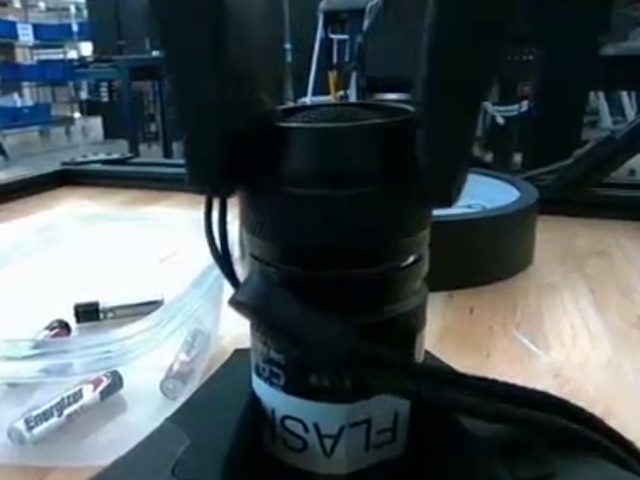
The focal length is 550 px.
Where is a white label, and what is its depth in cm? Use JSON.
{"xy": [330, 438], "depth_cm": 7.8}
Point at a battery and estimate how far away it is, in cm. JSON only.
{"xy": [84, 396], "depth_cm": 19.3}
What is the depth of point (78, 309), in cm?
25.9
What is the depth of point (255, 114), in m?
0.076
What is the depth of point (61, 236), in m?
0.407
